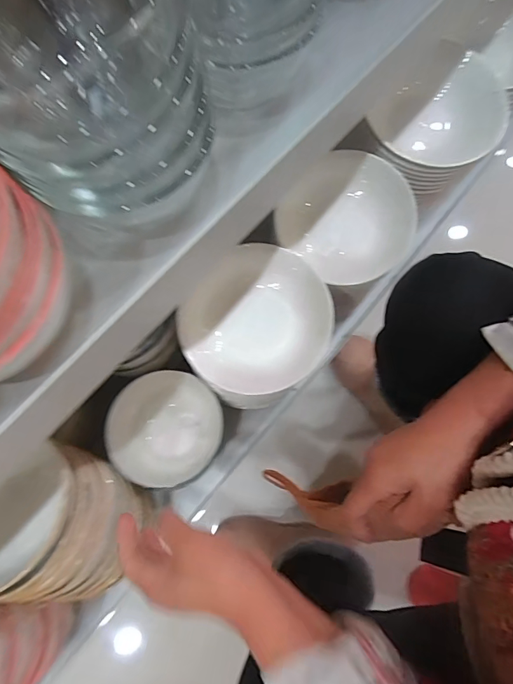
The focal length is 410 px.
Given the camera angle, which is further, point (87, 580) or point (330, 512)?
point (87, 580)

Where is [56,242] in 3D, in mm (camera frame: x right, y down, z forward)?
(-123, -62, 251)

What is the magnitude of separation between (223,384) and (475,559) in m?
0.273

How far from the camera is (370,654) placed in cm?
28.1

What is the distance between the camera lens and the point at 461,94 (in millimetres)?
576

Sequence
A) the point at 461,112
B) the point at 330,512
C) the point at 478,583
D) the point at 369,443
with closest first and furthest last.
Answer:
the point at 478,583
the point at 330,512
the point at 461,112
the point at 369,443

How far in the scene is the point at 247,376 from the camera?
474 millimetres

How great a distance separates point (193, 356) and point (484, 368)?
28.9cm

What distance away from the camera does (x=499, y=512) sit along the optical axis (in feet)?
0.810

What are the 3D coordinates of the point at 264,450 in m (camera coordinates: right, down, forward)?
(0.014, 0.204, 0.792)

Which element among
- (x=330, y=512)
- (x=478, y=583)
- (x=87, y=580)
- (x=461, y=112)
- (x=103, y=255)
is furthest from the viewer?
(x=461, y=112)

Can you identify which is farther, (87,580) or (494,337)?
(87,580)

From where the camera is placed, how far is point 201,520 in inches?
30.02

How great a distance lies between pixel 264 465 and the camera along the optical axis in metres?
0.786

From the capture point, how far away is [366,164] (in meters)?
0.516

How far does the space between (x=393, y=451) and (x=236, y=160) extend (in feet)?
0.898

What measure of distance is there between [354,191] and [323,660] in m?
0.482

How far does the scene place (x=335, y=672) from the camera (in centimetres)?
26.5

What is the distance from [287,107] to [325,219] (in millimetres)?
215

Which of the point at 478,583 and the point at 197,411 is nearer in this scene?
the point at 478,583

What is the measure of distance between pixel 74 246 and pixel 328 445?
62.1 centimetres

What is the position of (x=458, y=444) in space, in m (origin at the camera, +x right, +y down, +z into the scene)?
(0.152, 0.077, 0.314)

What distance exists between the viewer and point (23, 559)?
42.0 centimetres
